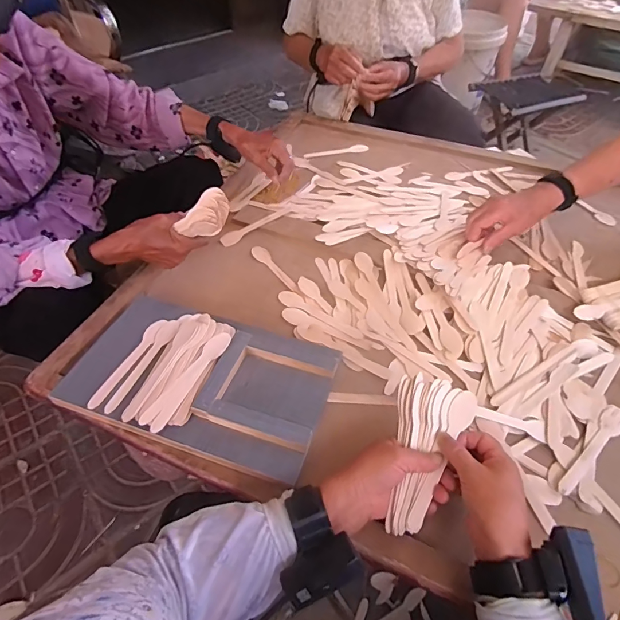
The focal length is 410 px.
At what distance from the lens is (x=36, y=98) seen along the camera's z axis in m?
0.738

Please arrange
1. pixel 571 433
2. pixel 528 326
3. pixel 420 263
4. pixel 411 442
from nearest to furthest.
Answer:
1. pixel 411 442
2. pixel 571 433
3. pixel 528 326
4. pixel 420 263

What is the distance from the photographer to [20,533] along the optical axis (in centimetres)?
82.0

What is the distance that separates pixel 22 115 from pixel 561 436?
1.000 meters

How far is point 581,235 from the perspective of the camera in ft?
2.405

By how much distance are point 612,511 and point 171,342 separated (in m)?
0.561

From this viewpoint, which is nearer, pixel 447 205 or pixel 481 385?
pixel 481 385

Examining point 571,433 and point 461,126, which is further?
point 461,126

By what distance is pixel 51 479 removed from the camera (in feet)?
2.930

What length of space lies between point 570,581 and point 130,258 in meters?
0.633

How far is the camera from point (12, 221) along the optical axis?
2.707ft

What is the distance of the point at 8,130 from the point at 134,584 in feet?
2.545

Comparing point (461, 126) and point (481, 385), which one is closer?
point (481, 385)

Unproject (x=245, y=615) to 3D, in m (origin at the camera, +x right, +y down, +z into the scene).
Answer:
(-0.057, 0.271, 0.360)

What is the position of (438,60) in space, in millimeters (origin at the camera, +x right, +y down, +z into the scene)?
(345, -669, 1091)

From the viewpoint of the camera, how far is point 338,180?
34.07 inches

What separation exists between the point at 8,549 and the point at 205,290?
0.675 metres

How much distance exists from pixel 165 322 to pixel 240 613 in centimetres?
37.5

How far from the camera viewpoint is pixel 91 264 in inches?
25.23

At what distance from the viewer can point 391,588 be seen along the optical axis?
0.740 metres

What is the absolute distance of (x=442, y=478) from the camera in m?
0.427

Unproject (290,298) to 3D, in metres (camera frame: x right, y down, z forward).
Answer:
(-0.032, -0.019, 0.653)

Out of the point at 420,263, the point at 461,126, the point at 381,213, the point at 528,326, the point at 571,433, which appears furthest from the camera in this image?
the point at 461,126
